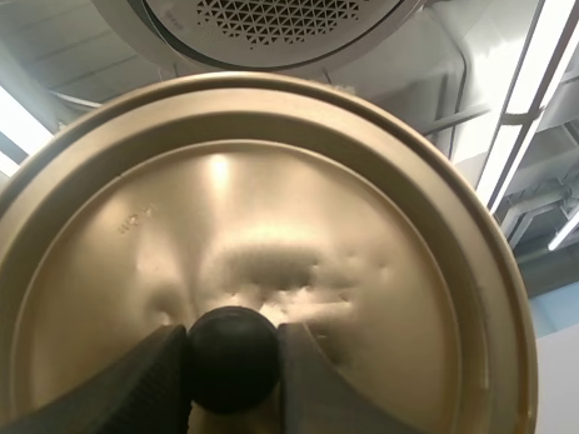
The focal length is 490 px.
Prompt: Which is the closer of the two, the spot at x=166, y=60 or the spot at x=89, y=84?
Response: the spot at x=166, y=60

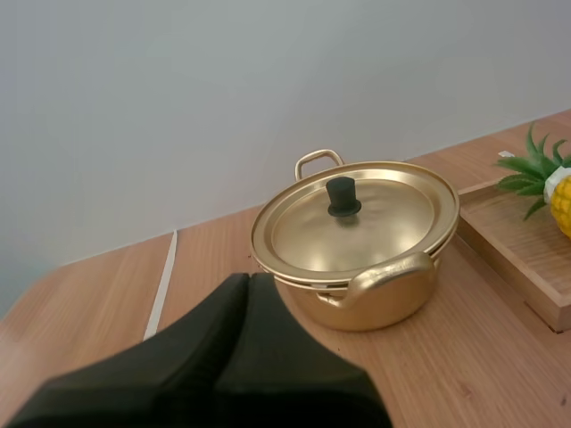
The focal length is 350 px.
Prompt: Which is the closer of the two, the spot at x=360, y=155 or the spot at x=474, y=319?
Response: the spot at x=474, y=319

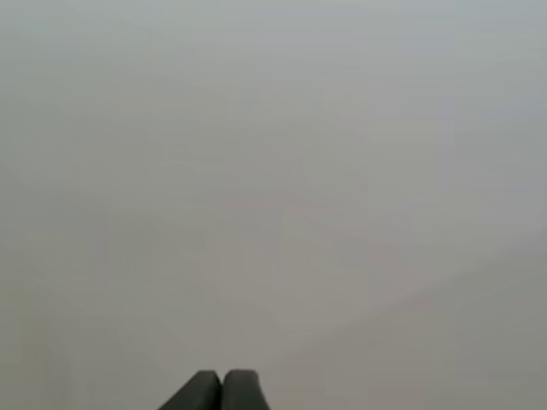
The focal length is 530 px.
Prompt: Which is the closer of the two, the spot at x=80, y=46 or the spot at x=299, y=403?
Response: the spot at x=80, y=46

